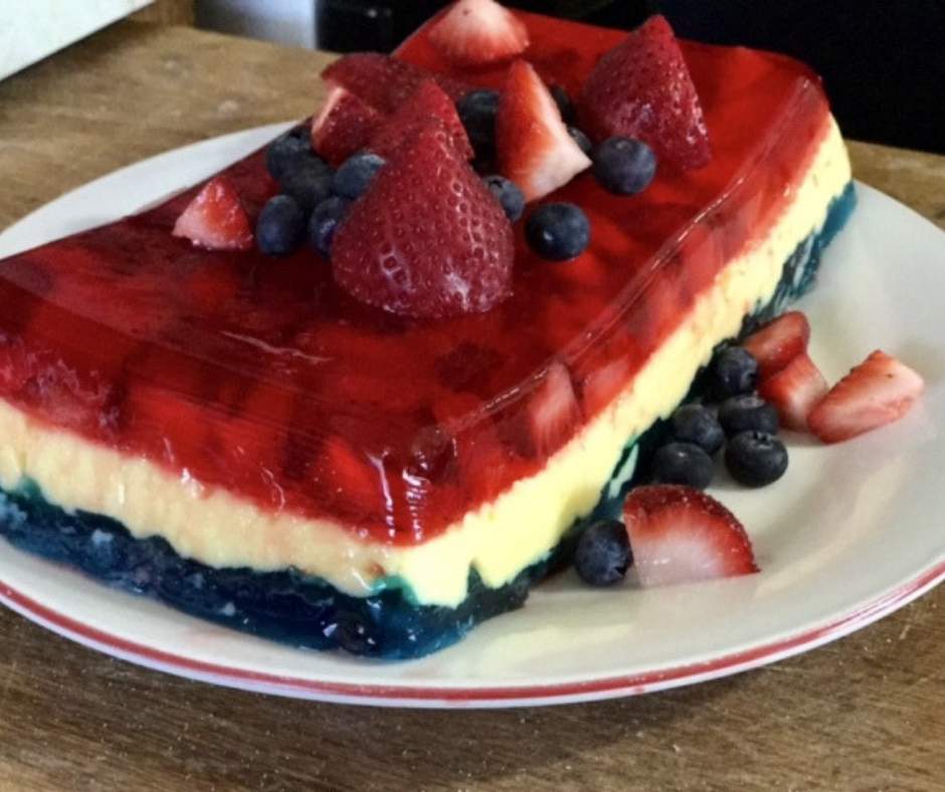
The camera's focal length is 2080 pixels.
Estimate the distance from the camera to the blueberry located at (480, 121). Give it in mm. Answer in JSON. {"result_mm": 466}
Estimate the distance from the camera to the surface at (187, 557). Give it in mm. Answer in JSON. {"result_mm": 401}
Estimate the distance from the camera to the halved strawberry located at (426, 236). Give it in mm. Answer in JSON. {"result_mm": 410}
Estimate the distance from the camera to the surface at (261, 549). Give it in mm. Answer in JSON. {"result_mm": 394}
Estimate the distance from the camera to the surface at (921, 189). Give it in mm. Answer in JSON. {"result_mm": 560}
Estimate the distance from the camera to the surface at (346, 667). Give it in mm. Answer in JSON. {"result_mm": 384}
